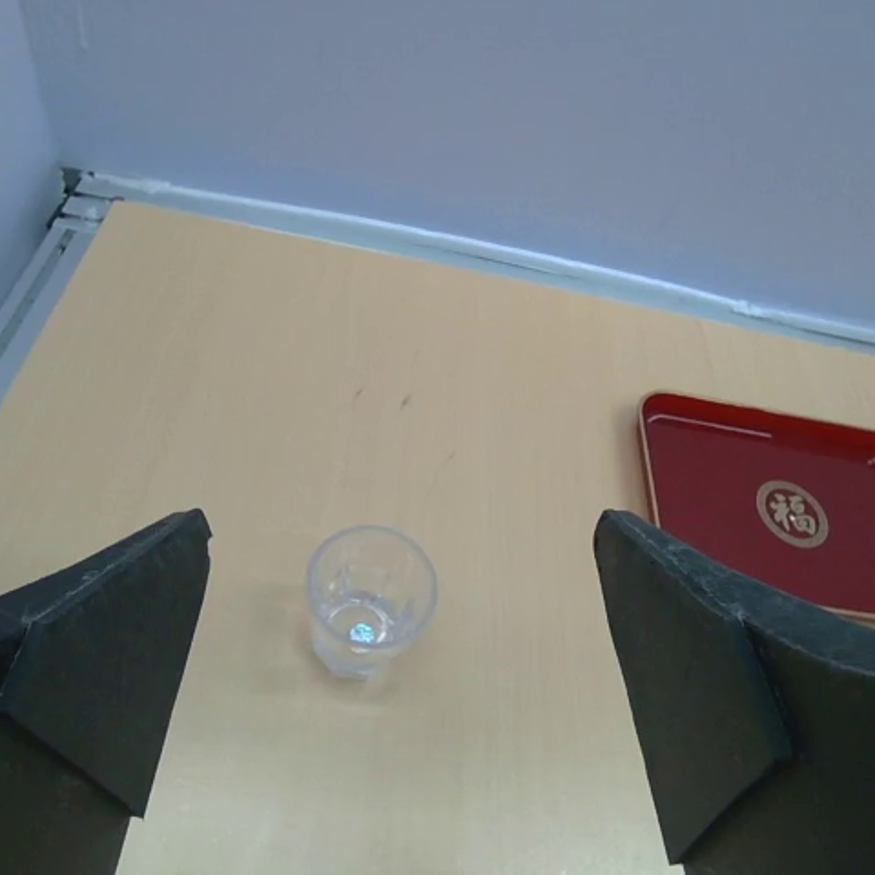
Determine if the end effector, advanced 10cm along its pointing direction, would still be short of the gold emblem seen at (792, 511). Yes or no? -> yes
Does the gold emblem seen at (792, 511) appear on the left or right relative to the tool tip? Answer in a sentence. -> In the photo, the gold emblem seen at (792, 511) is found to the right of the gripper.
